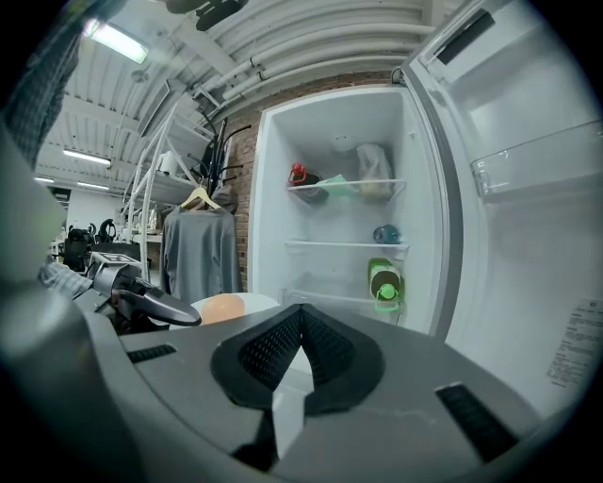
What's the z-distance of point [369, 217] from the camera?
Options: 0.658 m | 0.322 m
0.658 m
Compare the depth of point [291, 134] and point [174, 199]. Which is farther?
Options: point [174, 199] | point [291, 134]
point [174, 199]
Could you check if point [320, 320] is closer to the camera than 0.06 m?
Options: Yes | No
No
